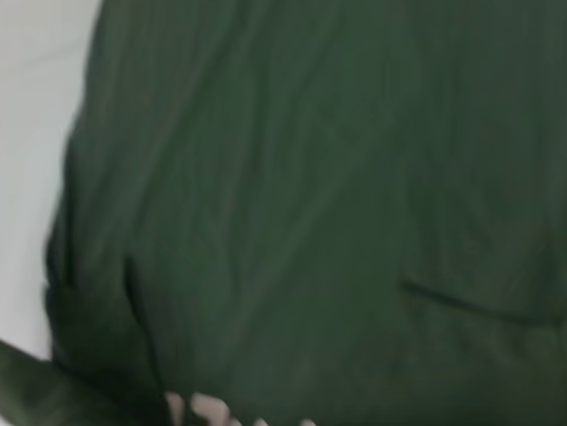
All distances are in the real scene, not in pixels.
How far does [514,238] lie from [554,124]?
0.189ft

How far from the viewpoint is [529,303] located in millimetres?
293

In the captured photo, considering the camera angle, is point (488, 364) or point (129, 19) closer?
point (488, 364)

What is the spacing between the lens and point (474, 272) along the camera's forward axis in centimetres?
31.1

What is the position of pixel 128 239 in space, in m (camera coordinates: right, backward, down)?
(-0.126, -0.518, 0.022)

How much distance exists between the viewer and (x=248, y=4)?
0.50 metres

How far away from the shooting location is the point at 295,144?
0.42m

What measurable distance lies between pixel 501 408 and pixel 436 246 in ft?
0.28

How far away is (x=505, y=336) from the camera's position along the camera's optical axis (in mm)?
296

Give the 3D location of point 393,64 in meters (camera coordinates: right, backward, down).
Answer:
(0.067, -0.387, -0.090)

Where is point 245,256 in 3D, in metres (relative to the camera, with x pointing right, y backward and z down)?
(-0.026, -0.427, 0.029)

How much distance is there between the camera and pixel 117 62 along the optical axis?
0.61 meters

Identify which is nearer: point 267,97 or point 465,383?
point 465,383

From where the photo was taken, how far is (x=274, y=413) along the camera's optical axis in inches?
14.85

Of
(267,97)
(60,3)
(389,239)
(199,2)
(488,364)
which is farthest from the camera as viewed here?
(60,3)

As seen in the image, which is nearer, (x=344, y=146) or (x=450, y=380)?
(x=450, y=380)

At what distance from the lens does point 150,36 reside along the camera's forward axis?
1.908 feet

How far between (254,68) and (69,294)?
0.827 ft

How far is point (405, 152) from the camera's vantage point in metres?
0.36

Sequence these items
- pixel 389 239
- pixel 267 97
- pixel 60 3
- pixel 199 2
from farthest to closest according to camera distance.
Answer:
pixel 60 3 → pixel 199 2 → pixel 267 97 → pixel 389 239

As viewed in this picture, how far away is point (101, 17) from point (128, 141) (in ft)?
0.57

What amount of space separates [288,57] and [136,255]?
19.4cm

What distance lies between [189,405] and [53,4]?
1.738 feet
